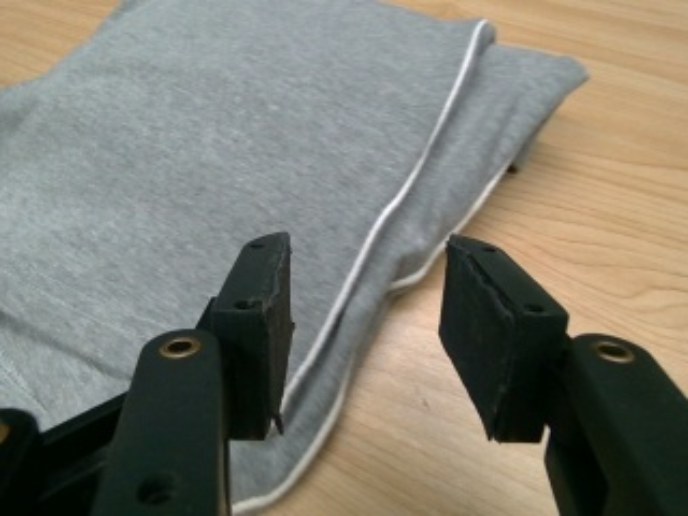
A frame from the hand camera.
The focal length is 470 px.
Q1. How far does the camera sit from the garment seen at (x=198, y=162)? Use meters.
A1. 0.178 meters

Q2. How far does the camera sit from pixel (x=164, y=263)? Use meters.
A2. 0.171 meters

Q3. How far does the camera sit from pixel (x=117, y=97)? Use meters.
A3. 0.193 meters

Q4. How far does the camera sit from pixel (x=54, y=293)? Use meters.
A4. 0.170 meters

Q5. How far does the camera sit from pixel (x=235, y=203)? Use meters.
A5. 0.172 meters

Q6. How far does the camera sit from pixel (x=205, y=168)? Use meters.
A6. 0.177 meters

